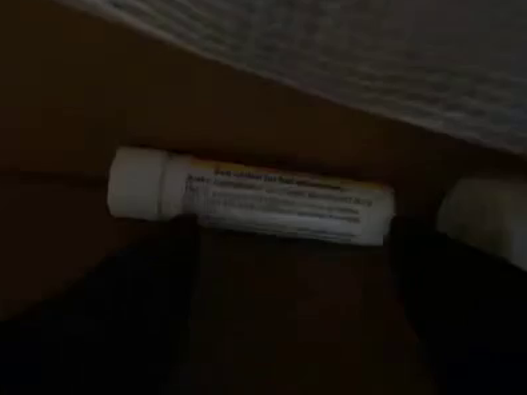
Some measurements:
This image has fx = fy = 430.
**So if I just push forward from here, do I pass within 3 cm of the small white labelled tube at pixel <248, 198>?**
yep

